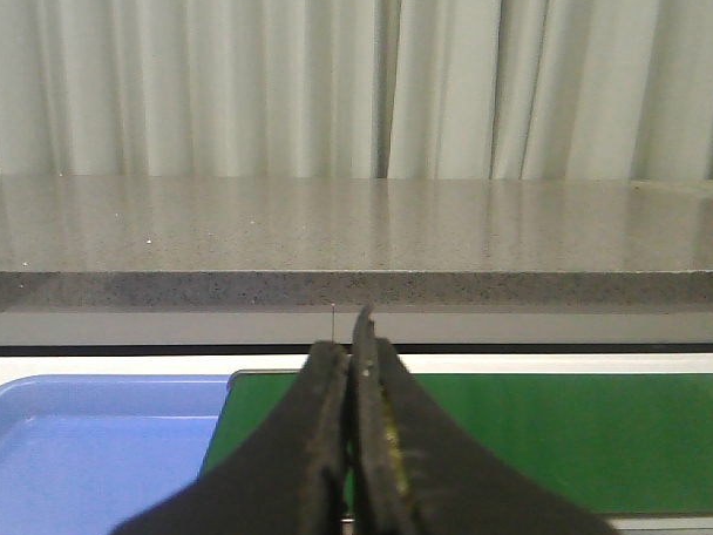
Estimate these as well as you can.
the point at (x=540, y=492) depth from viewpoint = 6.8 cm
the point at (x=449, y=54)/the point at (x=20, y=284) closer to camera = the point at (x=20, y=284)
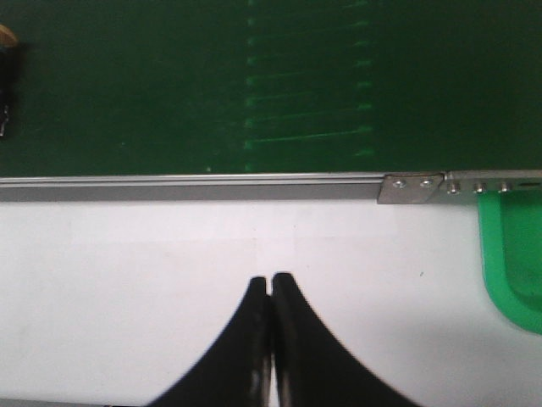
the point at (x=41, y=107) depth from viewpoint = 29.6 cm
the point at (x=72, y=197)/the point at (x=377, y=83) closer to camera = the point at (x=377, y=83)
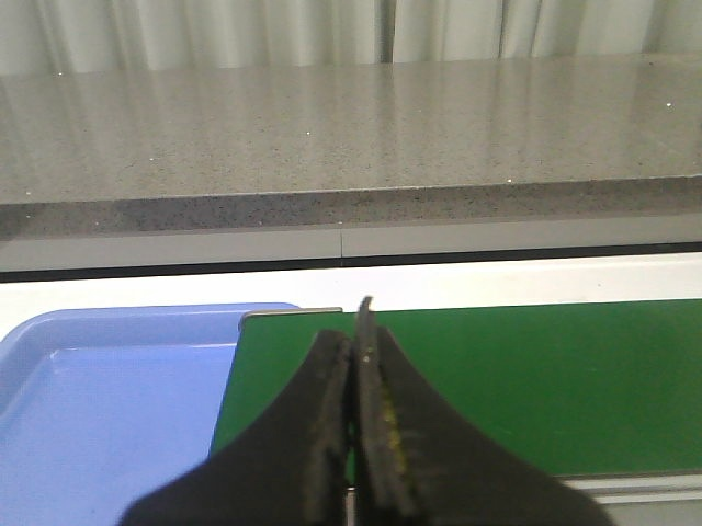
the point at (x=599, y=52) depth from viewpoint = 108.9 cm
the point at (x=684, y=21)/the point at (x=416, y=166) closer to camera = the point at (x=416, y=166)
